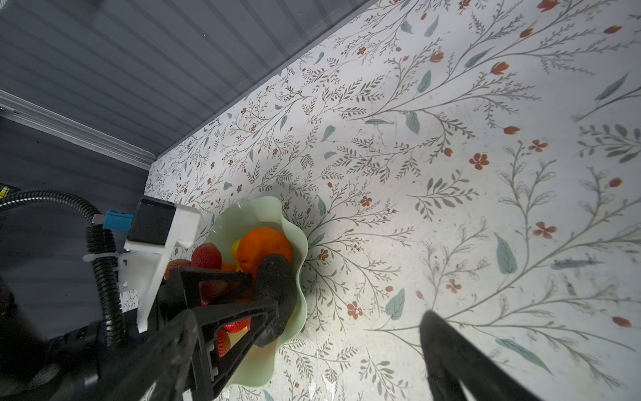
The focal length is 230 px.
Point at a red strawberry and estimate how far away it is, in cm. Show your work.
Position in the image: (205, 258)
Edge pixels: (192, 253), (221, 257)
Size in pixels = sqrt((221 - 192)^2 + (257 - 253)^2) = 29 px
Real size: about 3.6 cm
Depth = focal length * real size / size in pixels = 230 * 3.6 / 29 = 28.6 cm
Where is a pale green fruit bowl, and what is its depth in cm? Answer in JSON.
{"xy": [248, 215], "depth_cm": 35.9}
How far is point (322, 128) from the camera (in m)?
0.381
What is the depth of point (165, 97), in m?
0.615
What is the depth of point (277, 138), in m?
0.443
